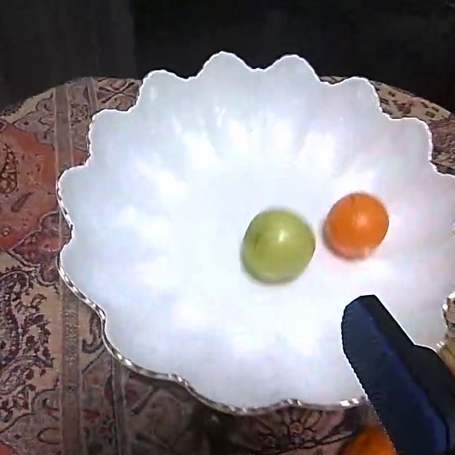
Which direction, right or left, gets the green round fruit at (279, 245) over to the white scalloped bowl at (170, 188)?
Left.
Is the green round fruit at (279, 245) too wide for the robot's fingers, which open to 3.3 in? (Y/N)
N.
